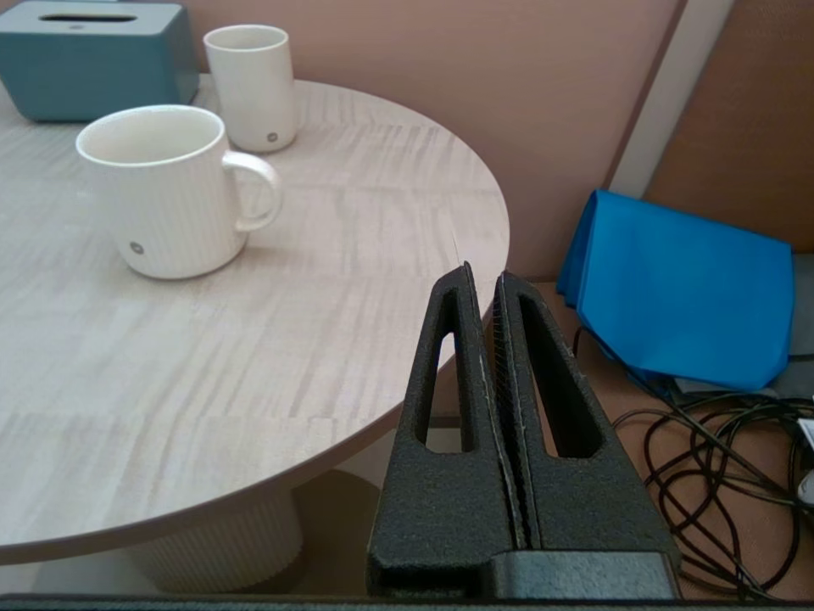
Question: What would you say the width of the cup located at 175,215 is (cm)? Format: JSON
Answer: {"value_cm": 11}

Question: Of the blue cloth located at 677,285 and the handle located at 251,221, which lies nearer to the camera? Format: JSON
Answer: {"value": "handle"}

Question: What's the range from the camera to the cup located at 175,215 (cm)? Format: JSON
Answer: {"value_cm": 36}

